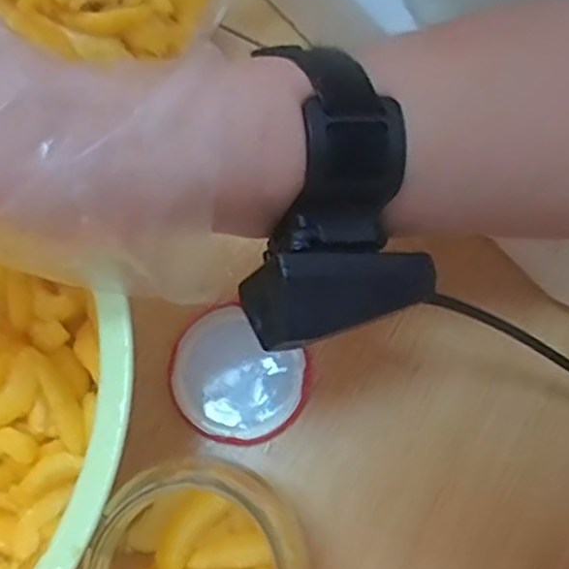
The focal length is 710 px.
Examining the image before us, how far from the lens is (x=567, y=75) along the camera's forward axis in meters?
0.27

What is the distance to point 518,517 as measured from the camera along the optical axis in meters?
0.36

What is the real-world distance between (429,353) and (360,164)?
0.15 m

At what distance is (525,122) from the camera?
0.28 meters

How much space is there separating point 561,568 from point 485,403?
0.08 meters

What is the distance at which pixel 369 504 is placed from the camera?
36.2cm

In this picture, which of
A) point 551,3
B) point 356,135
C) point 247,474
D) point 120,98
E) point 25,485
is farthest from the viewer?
point 247,474

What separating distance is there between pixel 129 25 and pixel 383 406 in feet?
0.79

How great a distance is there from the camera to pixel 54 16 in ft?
1.19

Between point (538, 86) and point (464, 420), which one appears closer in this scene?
point (538, 86)

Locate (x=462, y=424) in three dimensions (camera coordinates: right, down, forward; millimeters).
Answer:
(90, 70, 364)

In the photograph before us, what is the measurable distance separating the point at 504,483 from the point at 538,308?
9.1 cm

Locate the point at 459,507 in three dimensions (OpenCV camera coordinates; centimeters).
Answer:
(8.7, 11.1, 36.1)

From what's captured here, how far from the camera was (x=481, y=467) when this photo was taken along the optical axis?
14.31 inches

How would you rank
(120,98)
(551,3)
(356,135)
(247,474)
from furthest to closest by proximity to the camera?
(247,474) → (551,3) → (356,135) → (120,98)

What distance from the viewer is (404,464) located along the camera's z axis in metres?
0.36

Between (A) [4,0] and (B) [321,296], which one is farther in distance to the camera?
(A) [4,0]

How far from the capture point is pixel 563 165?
0.28 metres

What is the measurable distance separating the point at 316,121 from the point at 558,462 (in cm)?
22.7

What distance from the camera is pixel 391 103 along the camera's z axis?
0.24 m

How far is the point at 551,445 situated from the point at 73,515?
0.781 ft

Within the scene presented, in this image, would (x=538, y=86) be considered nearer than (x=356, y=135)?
No

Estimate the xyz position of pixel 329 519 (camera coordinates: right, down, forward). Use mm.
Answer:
(22, 117, 360)
